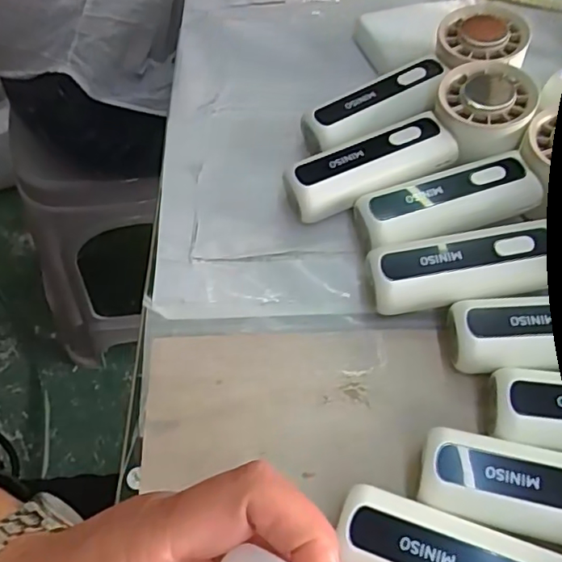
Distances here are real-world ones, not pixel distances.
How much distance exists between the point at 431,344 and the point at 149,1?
394 millimetres

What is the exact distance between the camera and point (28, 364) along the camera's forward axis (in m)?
1.075

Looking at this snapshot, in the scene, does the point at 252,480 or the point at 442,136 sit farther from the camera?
the point at 442,136

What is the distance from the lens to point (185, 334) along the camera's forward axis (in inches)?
12.24

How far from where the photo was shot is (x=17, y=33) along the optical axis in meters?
0.548

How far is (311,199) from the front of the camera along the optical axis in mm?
335

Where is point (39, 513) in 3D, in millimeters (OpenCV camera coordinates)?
(-104, 100, 244)

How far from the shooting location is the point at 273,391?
29.2 cm

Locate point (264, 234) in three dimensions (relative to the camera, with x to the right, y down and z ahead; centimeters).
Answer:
(-1.0, -2.8, 34.3)

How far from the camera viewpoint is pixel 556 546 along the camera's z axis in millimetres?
230

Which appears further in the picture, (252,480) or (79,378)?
(79,378)

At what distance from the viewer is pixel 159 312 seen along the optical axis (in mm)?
319

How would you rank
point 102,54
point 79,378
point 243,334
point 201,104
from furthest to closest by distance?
point 79,378, point 102,54, point 201,104, point 243,334

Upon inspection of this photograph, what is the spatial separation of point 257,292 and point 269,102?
0.158 metres

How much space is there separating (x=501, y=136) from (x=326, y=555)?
25.8cm

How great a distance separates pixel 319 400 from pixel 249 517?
120 mm

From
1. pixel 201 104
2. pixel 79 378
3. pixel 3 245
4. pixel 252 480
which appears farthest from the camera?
pixel 3 245

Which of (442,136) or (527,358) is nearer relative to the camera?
(527,358)

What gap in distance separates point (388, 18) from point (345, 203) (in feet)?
0.632

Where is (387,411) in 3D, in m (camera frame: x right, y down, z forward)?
(0.054, 0.067, 0.290)

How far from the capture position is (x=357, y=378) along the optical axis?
11.66 inches

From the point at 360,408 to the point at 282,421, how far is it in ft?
0.135

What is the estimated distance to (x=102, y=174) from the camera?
0.730m
